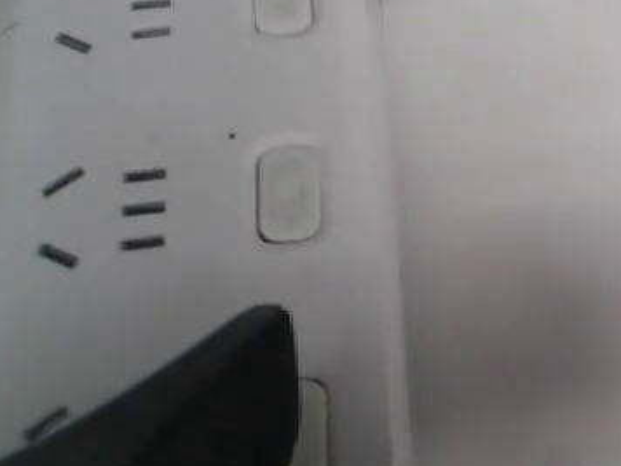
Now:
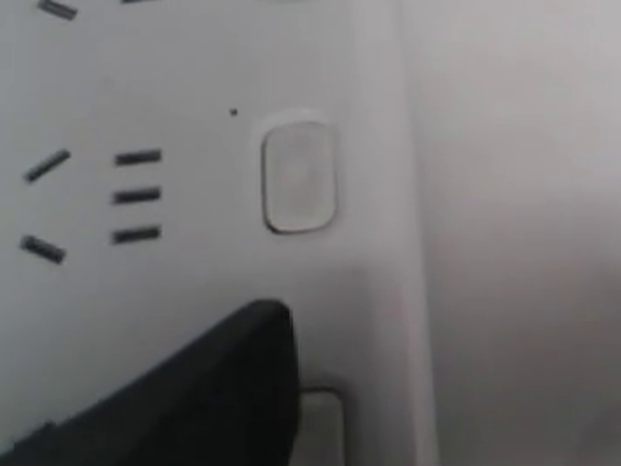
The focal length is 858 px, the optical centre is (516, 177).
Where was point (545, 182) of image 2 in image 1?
[512, 200]
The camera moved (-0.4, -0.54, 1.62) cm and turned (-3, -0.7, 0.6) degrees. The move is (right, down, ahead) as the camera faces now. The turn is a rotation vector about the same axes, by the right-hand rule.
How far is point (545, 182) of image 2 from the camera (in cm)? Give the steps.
In image 1: (512, 200)
Lens distortion: small
Corrected for the turn = (512, 200) rotated by (3, 0.7, -0.6) degrees = (522, 155)
Parallax in y = 155 - 182 = -27 px
Pixels from centre = 155 - 177 = -22 px
Depth = (focal length * move down - pixels from centre * move ahead) / parallax = (858 * (-0.54) - (-22) * 1.62) / (-27) = (-463.32 - (-35.64)) / (-27) = -427.68 / (-27) = 15.8 cm
